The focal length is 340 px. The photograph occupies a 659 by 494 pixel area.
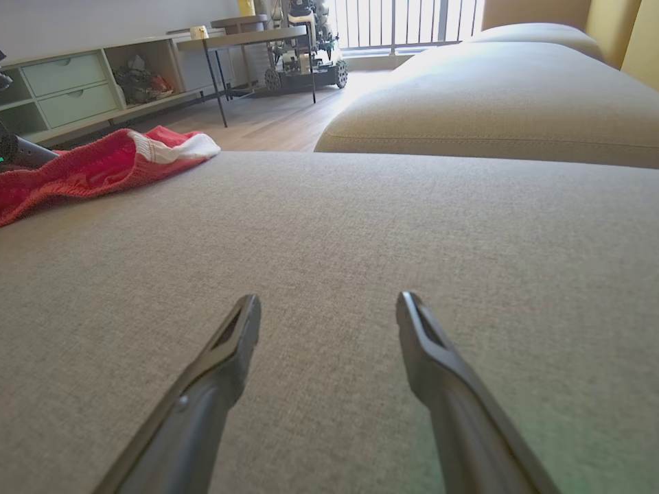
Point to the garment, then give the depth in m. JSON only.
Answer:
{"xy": [20, 184], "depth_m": 0.255}

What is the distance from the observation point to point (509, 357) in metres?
0.105

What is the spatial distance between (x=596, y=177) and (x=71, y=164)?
15.08 inches

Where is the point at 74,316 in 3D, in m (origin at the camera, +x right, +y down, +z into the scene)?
(-0.114, 0.031, 0.145)

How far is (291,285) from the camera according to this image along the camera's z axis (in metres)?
0.145

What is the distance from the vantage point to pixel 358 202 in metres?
0.208

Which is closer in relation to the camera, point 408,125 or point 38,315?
point 38,315

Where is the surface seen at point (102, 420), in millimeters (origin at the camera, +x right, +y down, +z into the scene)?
(-73, 56, 102)

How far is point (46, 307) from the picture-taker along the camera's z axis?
6.04 inches

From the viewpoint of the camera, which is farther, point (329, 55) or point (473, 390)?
point (329, 55)

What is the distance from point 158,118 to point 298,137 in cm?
140.3

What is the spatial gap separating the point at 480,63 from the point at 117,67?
7.737 ft

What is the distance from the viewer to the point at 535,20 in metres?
2.192

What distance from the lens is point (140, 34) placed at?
7.925 feet

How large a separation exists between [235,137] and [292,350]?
1.971 m

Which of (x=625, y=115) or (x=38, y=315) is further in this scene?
(x=625, y=115)

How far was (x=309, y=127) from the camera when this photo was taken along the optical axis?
6.465 ft

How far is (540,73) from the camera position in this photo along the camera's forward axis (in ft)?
2.214
